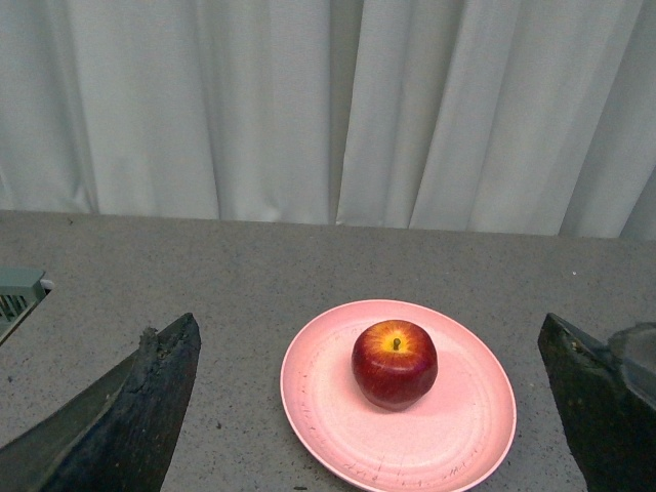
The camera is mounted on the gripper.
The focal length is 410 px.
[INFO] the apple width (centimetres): 8
